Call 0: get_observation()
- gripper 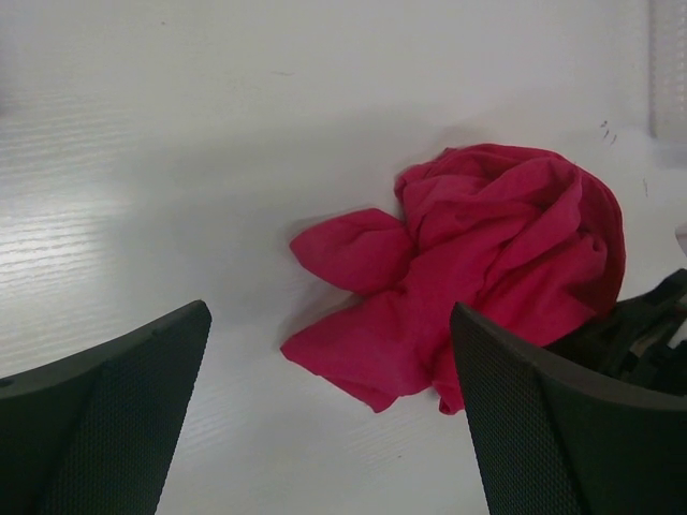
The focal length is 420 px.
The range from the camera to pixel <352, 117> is 31.1 cm.
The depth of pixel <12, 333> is 23.7 cm.
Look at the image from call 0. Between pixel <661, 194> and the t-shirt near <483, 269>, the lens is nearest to the t-shirt near <483, 269>.
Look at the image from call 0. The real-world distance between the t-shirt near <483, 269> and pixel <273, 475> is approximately 21.8 cm.
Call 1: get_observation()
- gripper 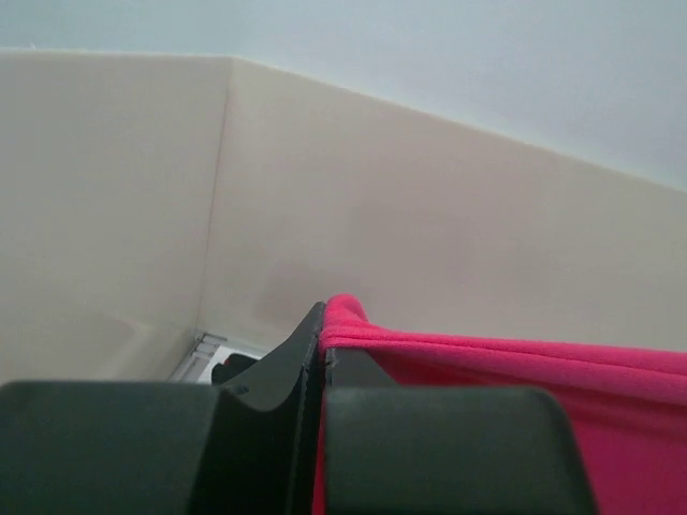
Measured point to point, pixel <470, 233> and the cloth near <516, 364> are 64.2 cm apart.
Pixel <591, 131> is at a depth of 66.5 cm.
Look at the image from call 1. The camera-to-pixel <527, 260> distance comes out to 73.1 cm.
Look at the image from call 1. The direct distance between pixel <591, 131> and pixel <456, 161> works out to 22.0 cm.
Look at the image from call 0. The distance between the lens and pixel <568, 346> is 30.9 cm.
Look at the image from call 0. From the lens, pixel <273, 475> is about 31.4 cm away.
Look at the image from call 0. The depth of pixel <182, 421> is 12.8 cm.
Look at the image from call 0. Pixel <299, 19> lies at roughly 28.7 cm from the camera.
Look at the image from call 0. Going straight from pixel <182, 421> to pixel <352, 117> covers 24.7 cm.
